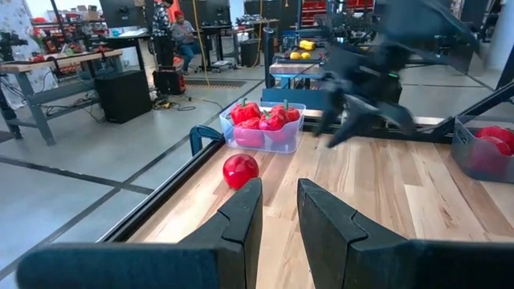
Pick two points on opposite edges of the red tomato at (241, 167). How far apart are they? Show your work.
Physical span ≈ 6.7 cm
Edges: (224, 179), (254, 159)
Span in pixels = √((254 - 224)² + (179 - 159)²) = 36 px
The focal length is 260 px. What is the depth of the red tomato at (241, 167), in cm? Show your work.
Distance = focal length × physical span / span in pixels = 260 × 6.7 / 36 = 48.4 cm
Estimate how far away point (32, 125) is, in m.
2.799
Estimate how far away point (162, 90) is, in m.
4.231
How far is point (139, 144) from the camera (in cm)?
271.8
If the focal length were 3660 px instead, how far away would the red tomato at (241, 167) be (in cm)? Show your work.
Distance = focal length × physical span / span in pixels = 3660 × 6.7 / 36 = 681.2 cm
